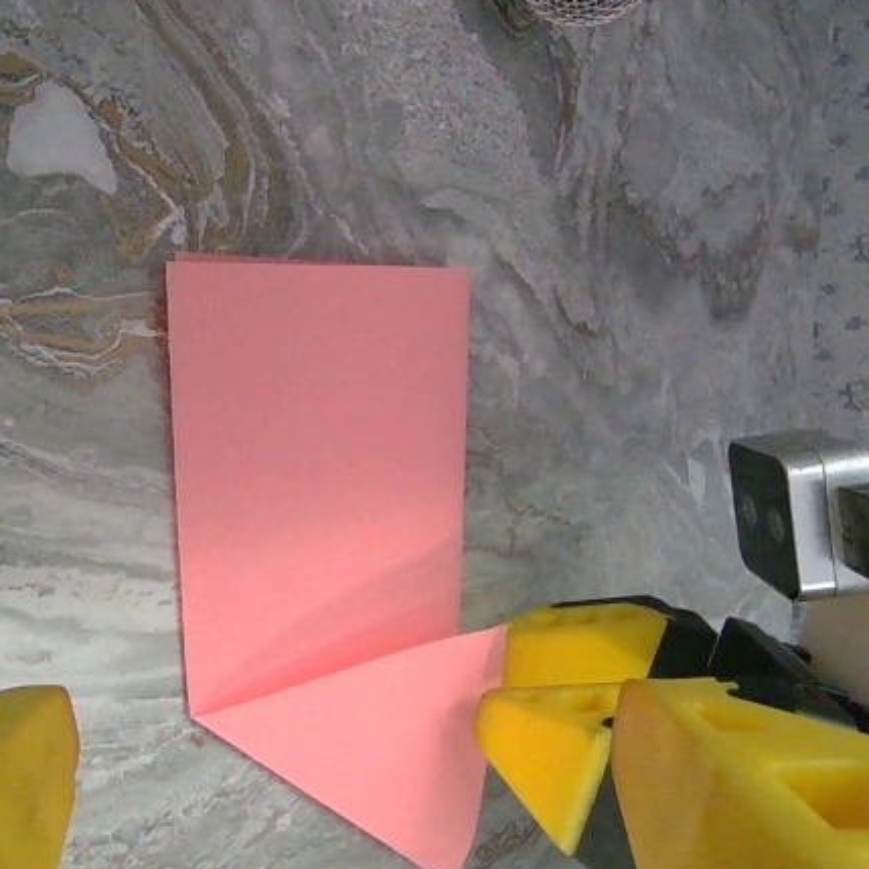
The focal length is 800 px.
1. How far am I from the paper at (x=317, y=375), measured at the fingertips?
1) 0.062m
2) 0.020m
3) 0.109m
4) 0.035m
3)
